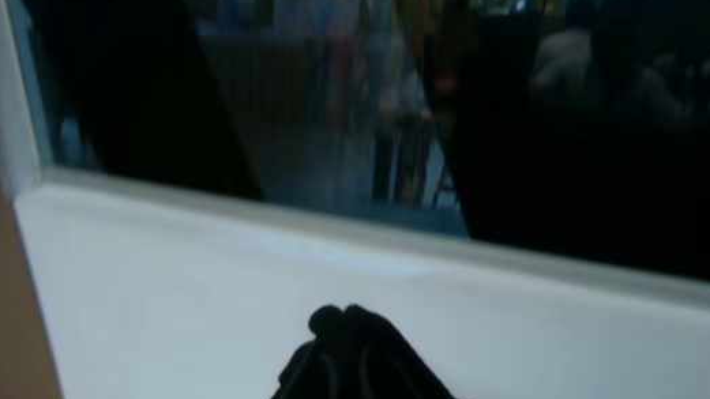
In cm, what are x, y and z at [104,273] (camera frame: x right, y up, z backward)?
(-29.3, -8.6, -51.3)

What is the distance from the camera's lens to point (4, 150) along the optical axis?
483 millimetres

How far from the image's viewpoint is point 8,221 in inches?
19.80

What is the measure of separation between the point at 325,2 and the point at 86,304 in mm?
458

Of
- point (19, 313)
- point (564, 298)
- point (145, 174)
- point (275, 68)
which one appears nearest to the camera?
point (564, 298)

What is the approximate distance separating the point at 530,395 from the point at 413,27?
349mm

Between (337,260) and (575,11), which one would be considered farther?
(337,260)

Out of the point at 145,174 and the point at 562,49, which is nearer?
the point at 562,49

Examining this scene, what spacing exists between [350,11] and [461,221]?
8.40 inches

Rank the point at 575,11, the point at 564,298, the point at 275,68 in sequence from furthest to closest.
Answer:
the point at 275,68 > the point at 564,298 > the point at 575,11

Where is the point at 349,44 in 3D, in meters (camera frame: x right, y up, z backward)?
(-0.005, 0.137, -0.387)

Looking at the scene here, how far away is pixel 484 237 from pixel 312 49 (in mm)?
235

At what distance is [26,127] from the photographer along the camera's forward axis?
496 millimetres

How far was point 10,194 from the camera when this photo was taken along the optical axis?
1.632ft

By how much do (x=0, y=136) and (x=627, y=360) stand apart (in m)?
0.66

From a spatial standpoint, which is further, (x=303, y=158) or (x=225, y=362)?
(x=225, y=362)

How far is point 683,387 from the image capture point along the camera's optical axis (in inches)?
14.59

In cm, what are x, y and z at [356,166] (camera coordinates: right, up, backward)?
(0.1, 3.2, -42.6)

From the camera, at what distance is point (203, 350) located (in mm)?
512

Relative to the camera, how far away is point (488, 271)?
398 millimetres

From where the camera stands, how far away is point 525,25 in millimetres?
347

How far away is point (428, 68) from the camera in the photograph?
1.237 feet

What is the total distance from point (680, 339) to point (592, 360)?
69 millimetres
